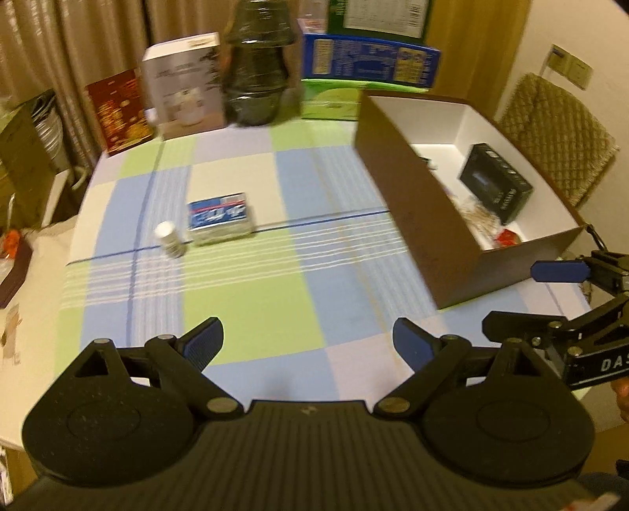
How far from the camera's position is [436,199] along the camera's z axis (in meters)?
0.30

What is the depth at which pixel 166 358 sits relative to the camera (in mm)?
79

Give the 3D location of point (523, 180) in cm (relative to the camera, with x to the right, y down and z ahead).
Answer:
(35.0, -11.5, 37.5)

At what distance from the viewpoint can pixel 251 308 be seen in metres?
0.32

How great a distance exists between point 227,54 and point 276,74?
0.10 metres

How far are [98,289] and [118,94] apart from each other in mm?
346

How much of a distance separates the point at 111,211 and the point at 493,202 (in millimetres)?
634

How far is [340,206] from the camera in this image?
1.395 ft

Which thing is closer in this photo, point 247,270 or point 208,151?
point 247,270

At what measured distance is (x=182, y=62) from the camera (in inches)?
15.70

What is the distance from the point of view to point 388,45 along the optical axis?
0.44m

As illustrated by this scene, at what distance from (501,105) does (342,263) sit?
1011 mm

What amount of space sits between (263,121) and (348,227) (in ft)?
0.99

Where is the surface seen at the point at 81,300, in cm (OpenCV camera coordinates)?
(-30.4, 6.7, 30.1)

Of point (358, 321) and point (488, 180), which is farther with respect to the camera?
point (488, 180)

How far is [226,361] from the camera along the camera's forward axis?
28.1 cm

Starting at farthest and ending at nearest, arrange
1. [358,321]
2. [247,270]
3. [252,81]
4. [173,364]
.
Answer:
[252,81] > [247,270] > [358,321] > [173,364]

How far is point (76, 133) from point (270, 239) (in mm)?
1503

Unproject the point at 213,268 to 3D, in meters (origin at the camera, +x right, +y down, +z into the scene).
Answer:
(-0.119, 0.022, 0.350)

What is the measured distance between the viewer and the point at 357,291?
34.2 cm

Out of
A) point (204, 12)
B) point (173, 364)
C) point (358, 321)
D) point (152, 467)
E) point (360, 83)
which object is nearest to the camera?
point (152, 467)

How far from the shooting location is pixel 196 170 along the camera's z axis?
459 mm

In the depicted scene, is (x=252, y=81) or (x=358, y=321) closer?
(x=358, y=321)
